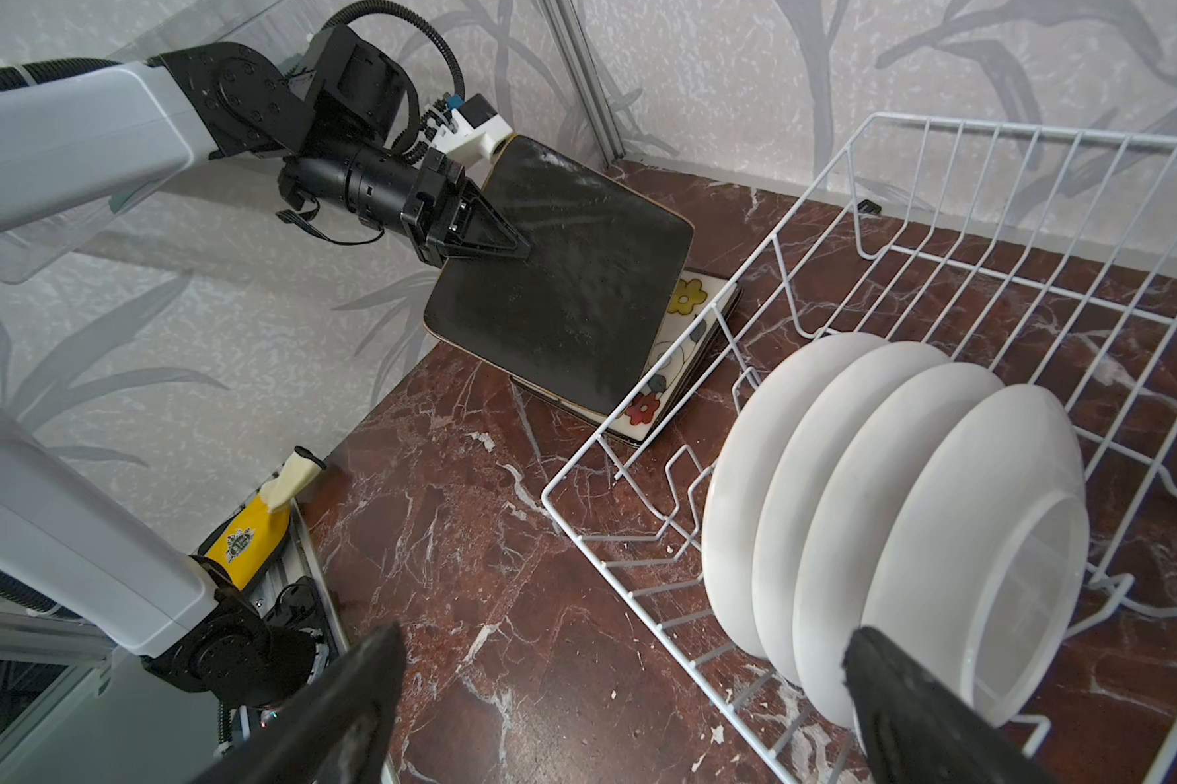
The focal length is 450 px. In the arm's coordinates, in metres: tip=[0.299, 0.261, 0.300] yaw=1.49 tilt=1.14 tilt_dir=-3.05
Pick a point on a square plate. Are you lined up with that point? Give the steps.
Square plate: pixel (570, 294)
Where the gripper would land if it went straight down: (765, 714)
Gap right in the image ≈ -0.104 m
Gap up in the image ≈ 0.311 m
Image right, in the arm's axes = (cos(yaw), sin(yaw)) = (cos(1.49), sin(1.49)) = (0.081, 0.997)
Image up, in the arm's axes = (-sin(yaw), cos(yaw)) = (-0.997, 0.081)
Move = gap right × image right + gap up × image up = -0.104 × (0.081, 0.997) + 0.311 × (-0.997, 0.081) = (-0.318, -0.078) m
New position = tip + move = (0.299, 0.261) + (-0.318, -0.078) = (-0.019, 0.183) m
Length of the move = √((-0.318)² + (-0.078)²) = 0.327 m
Lined up (within 0.02 m)? 0.327 ≥ 0.02, so no
